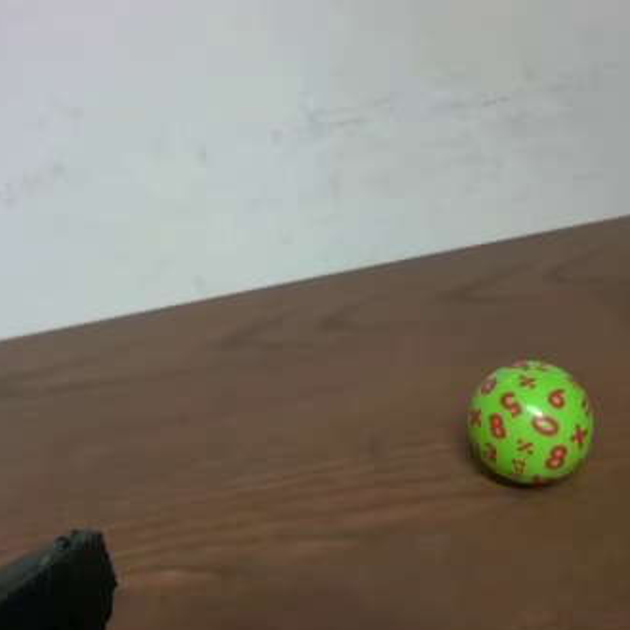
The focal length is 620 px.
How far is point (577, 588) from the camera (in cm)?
28.4
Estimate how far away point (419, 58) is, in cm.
53.8
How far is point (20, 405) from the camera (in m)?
0.483
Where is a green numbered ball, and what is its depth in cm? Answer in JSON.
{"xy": [531, 411], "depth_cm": 30.9}
